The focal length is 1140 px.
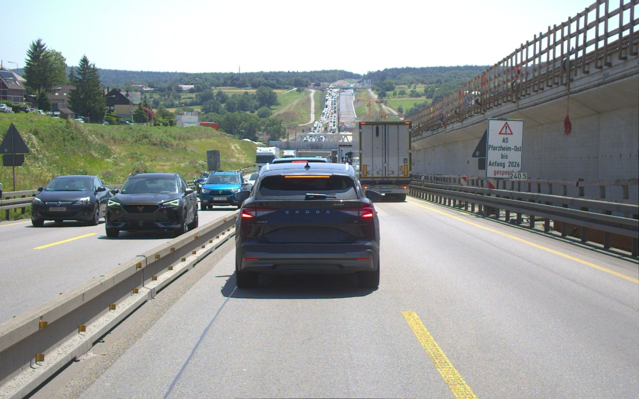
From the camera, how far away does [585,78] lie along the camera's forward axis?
3628cm

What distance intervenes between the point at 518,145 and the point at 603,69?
16.1ft

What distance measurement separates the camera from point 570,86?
127 ft

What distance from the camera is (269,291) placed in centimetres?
1395

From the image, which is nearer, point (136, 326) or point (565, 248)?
point (136, 326)

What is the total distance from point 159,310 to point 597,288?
225 inches

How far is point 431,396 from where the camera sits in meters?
7.84

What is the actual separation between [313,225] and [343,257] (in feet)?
1.68

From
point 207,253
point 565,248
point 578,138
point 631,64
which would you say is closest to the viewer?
point 207,253

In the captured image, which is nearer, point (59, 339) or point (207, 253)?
point (59, 339)

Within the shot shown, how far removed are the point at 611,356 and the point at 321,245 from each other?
15.5 ft

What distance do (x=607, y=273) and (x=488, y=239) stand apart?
302 inches

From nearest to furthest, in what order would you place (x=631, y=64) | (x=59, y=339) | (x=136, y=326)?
(x=59, y=339) < (x=136, y=326) < (x=631, y=64)

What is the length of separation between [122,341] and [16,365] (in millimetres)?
2822

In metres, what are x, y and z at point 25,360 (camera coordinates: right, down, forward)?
(-1.95, 1.09, 7.60)

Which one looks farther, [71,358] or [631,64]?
[631,64]

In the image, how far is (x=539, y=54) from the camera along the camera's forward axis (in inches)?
1738

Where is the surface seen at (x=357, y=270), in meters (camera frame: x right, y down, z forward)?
(0.47, 0.88, 13.48)

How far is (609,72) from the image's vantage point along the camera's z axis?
3305cm

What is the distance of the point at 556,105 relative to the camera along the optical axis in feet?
137

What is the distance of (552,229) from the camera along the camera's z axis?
28.2 meters

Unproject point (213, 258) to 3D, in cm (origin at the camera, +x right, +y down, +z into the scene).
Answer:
(-177, 106, 1945)

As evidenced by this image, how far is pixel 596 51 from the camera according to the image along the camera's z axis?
34239 mm
